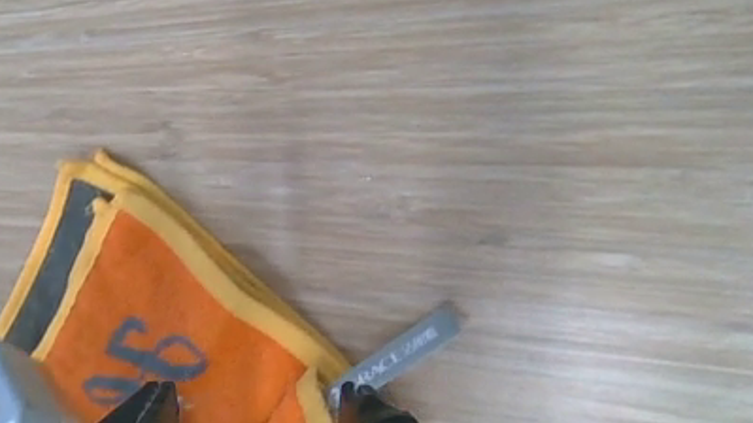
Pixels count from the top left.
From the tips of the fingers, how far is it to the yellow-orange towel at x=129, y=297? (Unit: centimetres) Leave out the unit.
18.5

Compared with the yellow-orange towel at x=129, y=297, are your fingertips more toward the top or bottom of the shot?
bottom

